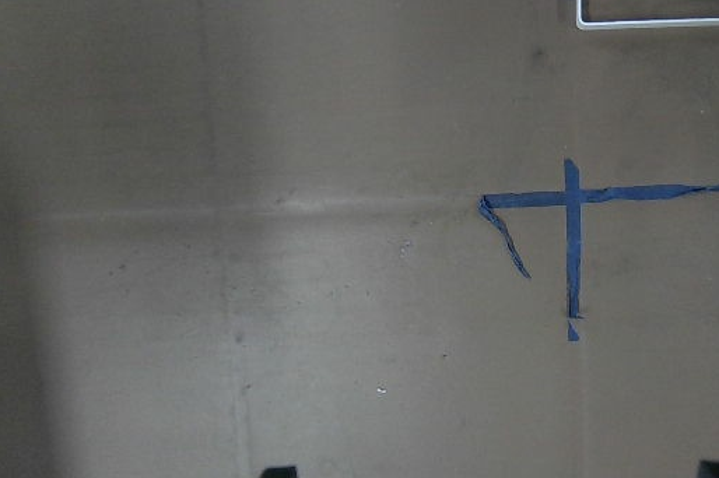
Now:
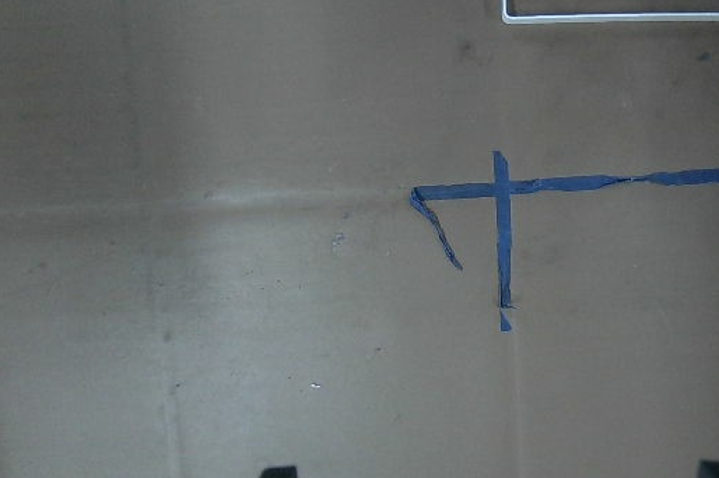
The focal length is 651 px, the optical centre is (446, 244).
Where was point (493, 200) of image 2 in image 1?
[563, 209]
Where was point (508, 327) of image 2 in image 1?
[576, 338]
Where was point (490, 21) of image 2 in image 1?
[563, 27]
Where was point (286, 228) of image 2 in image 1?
[355, 234]
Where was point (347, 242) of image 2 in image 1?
[415, 249]
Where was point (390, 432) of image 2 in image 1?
[455, 439]
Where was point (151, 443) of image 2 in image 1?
[222, 442]
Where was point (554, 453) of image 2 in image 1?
[621, 466]
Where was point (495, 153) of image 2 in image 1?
[567, 161]
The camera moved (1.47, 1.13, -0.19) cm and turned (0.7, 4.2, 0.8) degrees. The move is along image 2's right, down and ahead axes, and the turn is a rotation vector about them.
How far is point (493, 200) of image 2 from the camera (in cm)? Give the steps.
Match in image 1: (563, 209)
Lens distortion: small
Corrected for the turn = (563, 209) rotated by (-0.7, -4.2, -0.8) degrees = (514, 216)
Parallax in x = 514 - 493 = 21 px
Pixels from centre = 514 - 446 = 68 px
Depth = (focal length · move right - pixels from centre · move ahead) / parallax = (651 · 1.47 - 68 · (-0.19)) / 21 = (956.97 - (-12.92)) / 21 = 969.89 / 21 = 46.2 cm
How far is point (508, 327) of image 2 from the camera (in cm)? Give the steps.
Match in image 1: (576, 338)
Lens distortion: small
Corrected for the turn = (576, 338) rotated by (-0.7, -4.2, -0.8) degrees = (529, 343)
Parallax in x = 529 - 508 = 21 px
Pixels from centre = 529 - 446 = 83 px
Depth = (focal length · move right - pixels from centre · move ahead) / parallax = (651 · 1.47 - 83 · (-0.19)) / 21 = (956.97 - (-15.77)) / 21 = 972.74 / 21 = 46.3 cm
